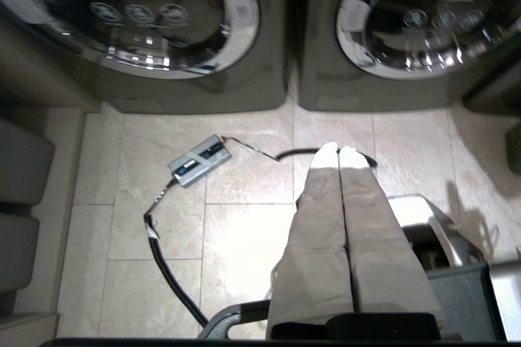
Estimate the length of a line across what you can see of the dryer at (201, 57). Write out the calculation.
Real span ≈ 62.6 cm
Edge pixels: (48, 57), (284, 57)
Span in the image = 284 - 48 = 236 px
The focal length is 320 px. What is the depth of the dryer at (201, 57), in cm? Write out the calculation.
Depth = focal length * real span / span in the image = 320 * 62.6 / 236 = 84.9 cm
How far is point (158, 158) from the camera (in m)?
1.183
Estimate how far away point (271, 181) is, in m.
1.200
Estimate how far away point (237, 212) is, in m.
1.170
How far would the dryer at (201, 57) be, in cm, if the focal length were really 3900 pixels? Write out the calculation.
Depth = focal length * real span / span in the image = 3900 * 62.6 / 236 = 1034.5 cm
